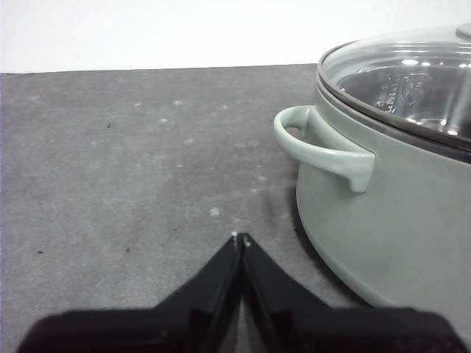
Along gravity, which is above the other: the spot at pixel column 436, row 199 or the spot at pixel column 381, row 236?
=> spot at pixel column 436, row 199
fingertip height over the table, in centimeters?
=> 11.7
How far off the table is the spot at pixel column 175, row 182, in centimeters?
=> 0.0
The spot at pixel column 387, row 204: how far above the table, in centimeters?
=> 9.9
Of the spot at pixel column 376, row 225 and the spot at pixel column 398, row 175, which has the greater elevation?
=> spot at pixel column 398, row 175
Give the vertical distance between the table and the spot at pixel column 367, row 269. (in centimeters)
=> 4.9
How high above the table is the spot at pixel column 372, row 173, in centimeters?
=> 11.3
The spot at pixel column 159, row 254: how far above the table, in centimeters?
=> 0.0
